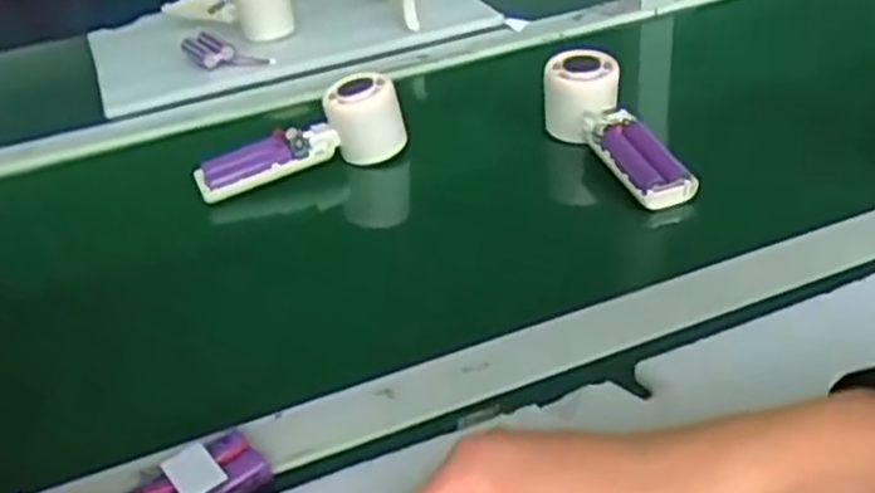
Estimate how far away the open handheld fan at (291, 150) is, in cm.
68.1
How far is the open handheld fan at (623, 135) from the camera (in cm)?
66.0
